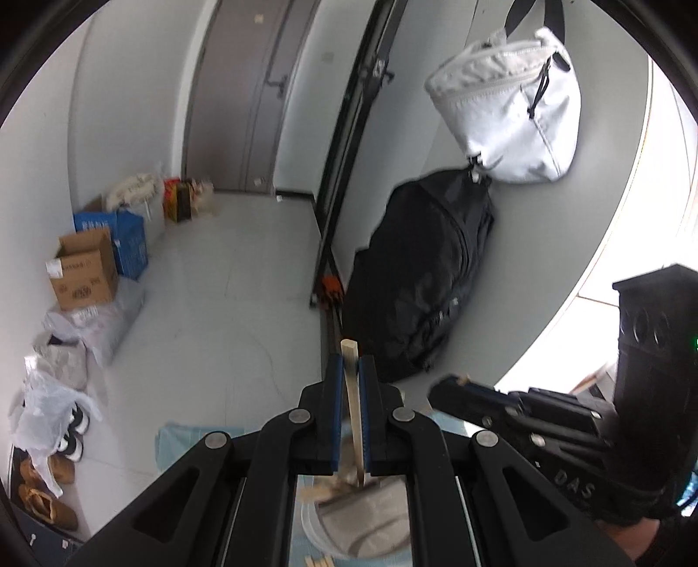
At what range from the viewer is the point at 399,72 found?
74.8 centimetres

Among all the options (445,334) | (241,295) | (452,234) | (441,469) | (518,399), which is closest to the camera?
(441,469)

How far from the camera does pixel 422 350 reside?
498mm

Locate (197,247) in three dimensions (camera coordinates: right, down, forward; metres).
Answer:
(-0.826, -0.279, 1.298)

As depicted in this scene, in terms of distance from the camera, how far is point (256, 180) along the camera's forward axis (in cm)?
207.6

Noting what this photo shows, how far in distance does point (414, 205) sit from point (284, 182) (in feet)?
6.602

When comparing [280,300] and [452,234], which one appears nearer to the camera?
[452,234]

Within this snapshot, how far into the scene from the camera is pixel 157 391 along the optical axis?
2.122 feet

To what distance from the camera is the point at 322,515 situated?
14.0 centimetres

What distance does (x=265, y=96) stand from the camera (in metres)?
1.609

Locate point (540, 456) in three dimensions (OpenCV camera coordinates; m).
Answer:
(0.076, 0.063, 0.072)

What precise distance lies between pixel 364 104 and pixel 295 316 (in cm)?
83.7

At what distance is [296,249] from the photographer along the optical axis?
5.008ft

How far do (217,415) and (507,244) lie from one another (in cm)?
83.4

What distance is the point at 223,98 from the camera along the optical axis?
60.21 inches

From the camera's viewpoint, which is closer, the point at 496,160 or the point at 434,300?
the point at 496,160

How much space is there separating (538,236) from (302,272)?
1156 millimetres

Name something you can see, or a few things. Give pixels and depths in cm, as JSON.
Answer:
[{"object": "grey cup", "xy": [371, 523], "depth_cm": 17.3}]
